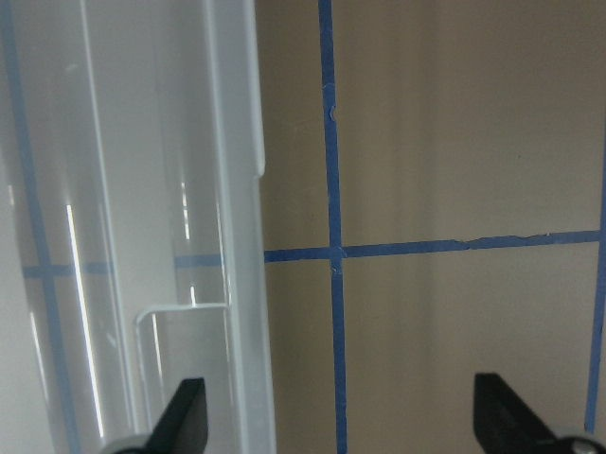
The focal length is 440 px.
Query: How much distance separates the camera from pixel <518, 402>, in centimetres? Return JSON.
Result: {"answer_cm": 12.3}
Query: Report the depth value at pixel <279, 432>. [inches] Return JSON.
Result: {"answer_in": 15.8}
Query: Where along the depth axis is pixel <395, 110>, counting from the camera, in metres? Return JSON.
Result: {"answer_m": 0.353}
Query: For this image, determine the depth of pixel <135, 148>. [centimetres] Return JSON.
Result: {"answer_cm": 34.6}
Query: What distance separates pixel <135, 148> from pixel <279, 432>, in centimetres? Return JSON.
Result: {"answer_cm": 27.9}
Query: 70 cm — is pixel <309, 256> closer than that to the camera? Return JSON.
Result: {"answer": true}
